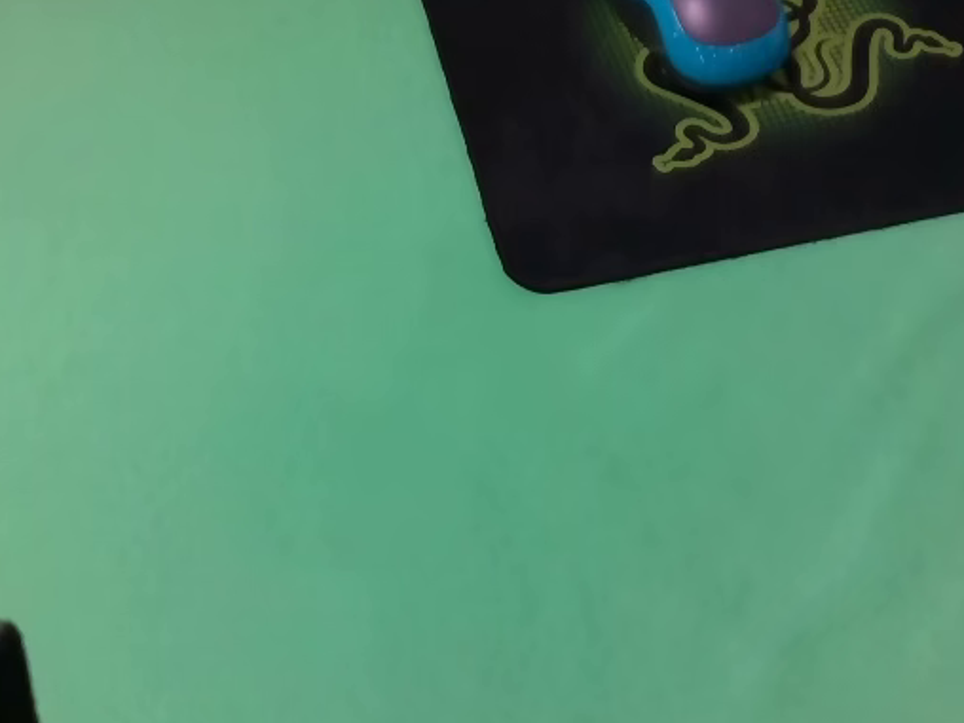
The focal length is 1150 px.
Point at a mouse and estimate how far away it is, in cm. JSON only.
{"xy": [704, 4], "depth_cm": 47.9}
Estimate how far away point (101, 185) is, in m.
0.478
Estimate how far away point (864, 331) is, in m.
0.438
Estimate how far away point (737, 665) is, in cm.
36.4
